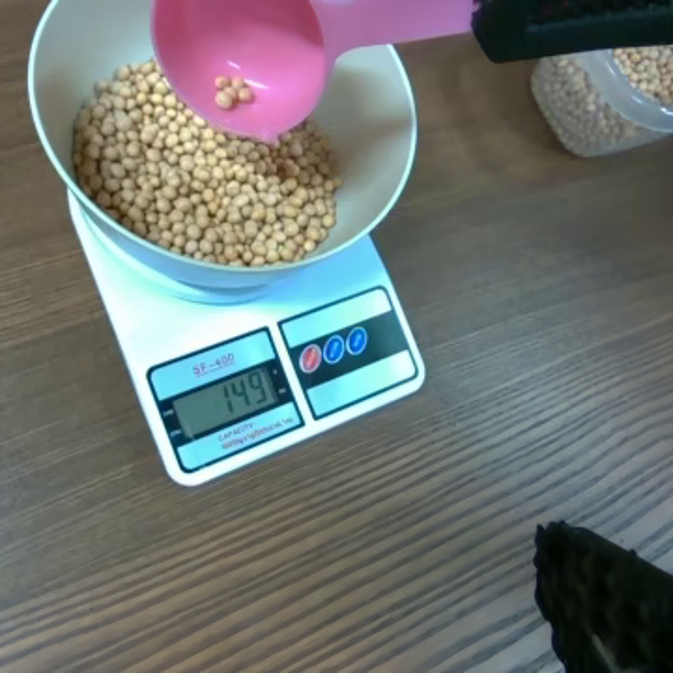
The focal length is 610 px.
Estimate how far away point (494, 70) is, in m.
0.436
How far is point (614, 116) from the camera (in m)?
0.374
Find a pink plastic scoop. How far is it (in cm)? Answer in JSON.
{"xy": [266, 40], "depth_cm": 23.1}
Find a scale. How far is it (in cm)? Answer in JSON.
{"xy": [266, 363], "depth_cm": 31.7}
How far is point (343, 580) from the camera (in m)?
0.314
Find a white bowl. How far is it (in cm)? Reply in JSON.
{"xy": [92, 34], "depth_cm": 27.8}
